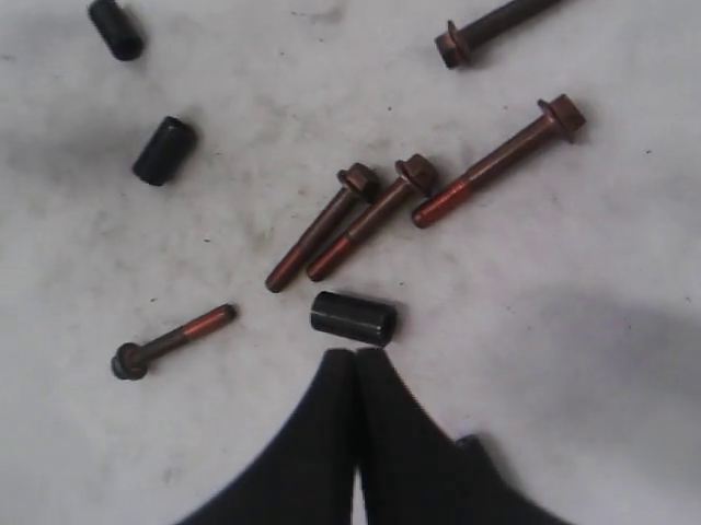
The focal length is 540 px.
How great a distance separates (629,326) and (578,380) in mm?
26

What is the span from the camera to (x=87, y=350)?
30.8 centimetres

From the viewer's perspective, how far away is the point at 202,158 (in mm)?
279

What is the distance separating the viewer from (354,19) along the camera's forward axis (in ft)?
0.807

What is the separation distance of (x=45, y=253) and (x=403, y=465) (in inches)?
12.55

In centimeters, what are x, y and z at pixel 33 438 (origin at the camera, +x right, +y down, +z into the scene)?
(-19.2, 11.9, 32.4)

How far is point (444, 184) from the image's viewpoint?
0.733 feet

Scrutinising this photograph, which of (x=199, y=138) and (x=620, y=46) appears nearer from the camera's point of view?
(x=620, y=46)

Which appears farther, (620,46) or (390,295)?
(390,295)

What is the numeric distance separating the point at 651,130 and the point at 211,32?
211mm

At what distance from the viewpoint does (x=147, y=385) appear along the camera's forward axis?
0.288m

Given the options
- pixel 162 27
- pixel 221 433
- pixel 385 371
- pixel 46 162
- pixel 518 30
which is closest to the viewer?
pixel 385 371

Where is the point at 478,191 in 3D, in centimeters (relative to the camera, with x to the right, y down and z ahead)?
(5.0, -1.9, 21.7)

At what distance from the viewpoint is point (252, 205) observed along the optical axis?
0.867ft

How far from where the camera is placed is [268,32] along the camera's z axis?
266 millimetres

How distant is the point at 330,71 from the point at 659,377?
18.2 centimetres

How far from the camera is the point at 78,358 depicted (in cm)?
31.0

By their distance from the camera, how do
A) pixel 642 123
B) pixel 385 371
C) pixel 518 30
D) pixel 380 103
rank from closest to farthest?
pixel 385 371 < pixel 642 123 < pixel 518 30 < pixel 380 103

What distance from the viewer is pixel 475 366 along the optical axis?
0.704ft

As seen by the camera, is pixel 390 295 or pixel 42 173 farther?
pixel 42 173

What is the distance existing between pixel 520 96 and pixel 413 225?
6.7 centimetres

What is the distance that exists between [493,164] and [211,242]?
5.75 inches

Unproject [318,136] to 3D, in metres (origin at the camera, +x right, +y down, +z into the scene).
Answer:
(-0.017, -0.048, 0.250)
